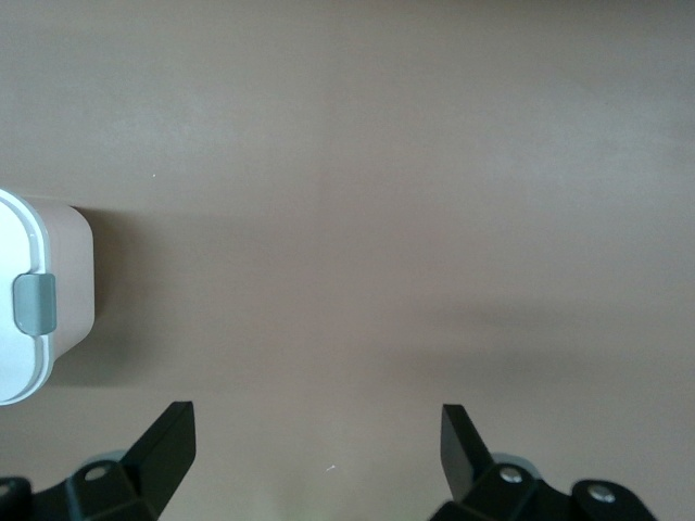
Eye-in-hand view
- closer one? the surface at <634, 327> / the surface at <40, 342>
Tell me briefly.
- Looks like the surface at <40, 342>.
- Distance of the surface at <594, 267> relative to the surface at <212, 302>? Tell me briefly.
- approx 547 mm
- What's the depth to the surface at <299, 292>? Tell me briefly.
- Somewhere near 593 mm.
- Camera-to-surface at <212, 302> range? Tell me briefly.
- Close to 591 mm.
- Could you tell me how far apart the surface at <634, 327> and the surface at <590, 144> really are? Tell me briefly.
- 276 mm
